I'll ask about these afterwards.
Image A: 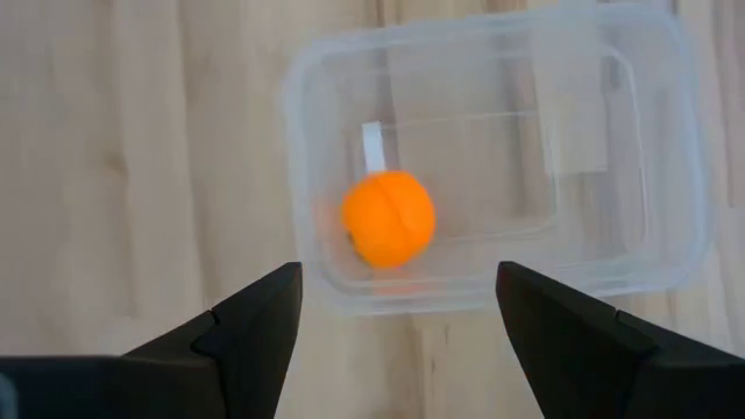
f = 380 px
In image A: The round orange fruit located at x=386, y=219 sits 20 cm from the camera.
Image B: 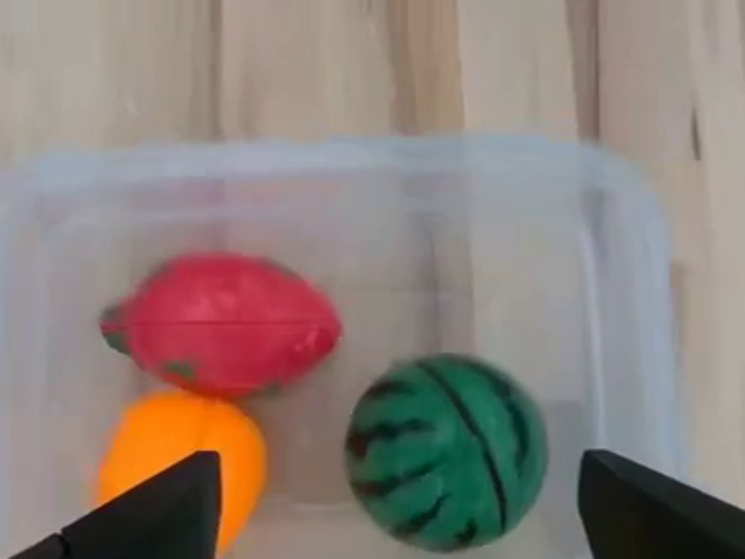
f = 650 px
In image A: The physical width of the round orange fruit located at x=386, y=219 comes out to 5 cm.
